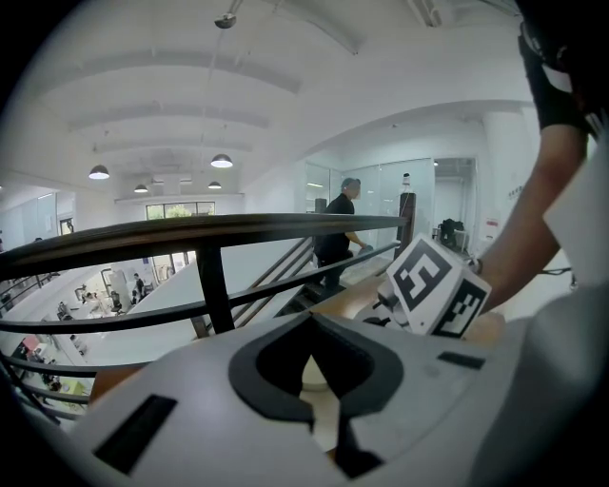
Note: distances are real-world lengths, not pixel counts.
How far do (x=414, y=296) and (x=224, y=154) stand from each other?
408.2 cm

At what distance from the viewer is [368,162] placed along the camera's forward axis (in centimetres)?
334.9

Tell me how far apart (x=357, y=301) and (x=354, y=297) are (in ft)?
0.111

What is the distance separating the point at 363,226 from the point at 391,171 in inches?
132.77

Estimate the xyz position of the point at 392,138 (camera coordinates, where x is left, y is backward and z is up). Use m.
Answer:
(-2.067, -2.679, 2.517)

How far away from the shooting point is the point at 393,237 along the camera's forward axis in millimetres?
3284

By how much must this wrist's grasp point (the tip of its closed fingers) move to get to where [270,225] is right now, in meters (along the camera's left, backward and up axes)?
(0.102, -0.263, 0.099)

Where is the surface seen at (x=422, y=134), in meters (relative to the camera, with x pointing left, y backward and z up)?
(-2.529, -2.137, 2.360)

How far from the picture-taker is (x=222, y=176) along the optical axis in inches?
213.60

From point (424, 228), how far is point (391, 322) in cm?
356.5

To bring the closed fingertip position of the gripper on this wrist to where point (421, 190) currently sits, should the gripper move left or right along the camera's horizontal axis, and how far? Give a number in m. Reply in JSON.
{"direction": "right", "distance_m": 2.528}

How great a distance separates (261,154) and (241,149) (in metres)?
0.925

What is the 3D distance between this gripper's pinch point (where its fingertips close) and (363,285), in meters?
0.554

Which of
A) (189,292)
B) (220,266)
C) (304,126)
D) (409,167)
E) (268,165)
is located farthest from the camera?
(268,165)

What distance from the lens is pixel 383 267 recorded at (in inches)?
42.96

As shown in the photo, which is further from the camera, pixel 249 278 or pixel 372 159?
pixel 372 159

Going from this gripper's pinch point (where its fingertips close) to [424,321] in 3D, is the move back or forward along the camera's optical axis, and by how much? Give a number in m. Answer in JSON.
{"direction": "back", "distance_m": 0.025}

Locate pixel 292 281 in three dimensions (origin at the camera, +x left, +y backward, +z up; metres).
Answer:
(0.048, -0.498, -0.135)

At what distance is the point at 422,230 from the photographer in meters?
2.690

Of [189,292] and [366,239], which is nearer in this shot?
[189,292]

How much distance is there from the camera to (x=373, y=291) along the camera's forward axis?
1.760 feet

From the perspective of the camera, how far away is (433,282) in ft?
0.299

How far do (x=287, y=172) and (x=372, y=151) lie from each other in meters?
2.280

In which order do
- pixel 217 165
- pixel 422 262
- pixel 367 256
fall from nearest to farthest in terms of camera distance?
1. pixel 422 262
2. pixel 367 256
3. pixel 217 165

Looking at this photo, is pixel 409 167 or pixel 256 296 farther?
pixel 409 167

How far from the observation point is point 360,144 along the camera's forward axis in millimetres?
3377

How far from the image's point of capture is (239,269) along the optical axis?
1.817 m
